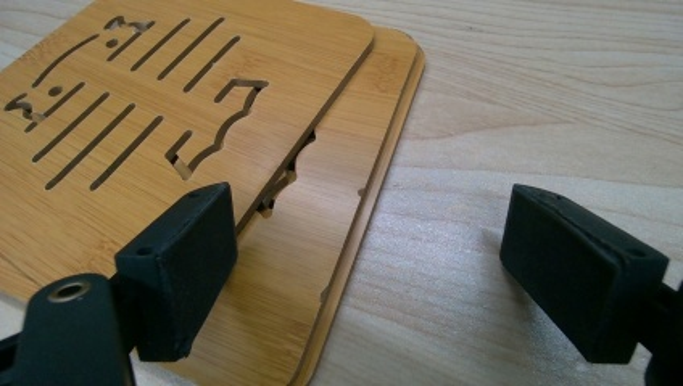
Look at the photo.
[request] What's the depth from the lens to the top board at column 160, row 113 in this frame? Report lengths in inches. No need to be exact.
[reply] ~5 inches.
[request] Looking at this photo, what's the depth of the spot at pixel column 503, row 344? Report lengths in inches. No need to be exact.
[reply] ~4 inches.
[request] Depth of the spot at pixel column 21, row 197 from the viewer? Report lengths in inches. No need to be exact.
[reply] ~5 inches.
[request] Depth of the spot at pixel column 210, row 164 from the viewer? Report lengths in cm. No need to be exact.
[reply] ~12 centimeters.
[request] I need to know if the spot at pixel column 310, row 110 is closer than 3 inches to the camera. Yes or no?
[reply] No.
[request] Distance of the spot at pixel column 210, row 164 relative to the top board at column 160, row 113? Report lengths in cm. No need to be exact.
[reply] ~4 centimeters.
